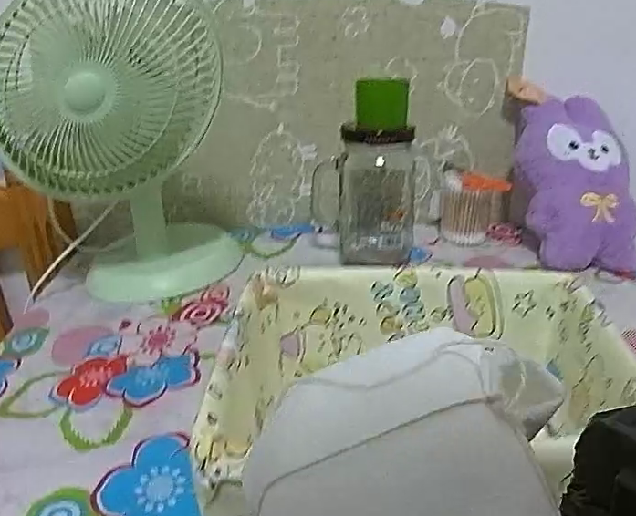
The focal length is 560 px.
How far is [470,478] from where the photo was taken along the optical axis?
0.085m

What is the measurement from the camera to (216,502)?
194 millimetres

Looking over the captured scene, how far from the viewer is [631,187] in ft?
2.218

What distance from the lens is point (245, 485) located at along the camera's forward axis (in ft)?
0.341

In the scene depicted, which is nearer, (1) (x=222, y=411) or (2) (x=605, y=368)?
(1) (x=222, y=411)

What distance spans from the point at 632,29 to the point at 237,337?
0.637 m

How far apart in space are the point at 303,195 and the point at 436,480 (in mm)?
618

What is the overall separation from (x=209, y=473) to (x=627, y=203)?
0.545m

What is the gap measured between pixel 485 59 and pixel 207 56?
1.138 ft

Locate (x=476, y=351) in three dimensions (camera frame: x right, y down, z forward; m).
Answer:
(0.032, 0.019, 0.110)

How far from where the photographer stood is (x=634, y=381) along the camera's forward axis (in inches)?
8.68

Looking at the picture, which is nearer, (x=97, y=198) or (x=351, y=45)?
(x=97, y=198)

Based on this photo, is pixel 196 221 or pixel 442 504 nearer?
pixel 442 504

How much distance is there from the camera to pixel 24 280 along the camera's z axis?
2.338 feet

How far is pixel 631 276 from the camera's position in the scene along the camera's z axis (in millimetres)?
546

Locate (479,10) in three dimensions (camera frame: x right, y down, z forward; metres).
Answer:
(0.175, -0.302, 0.603)

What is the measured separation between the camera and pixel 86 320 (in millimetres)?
505
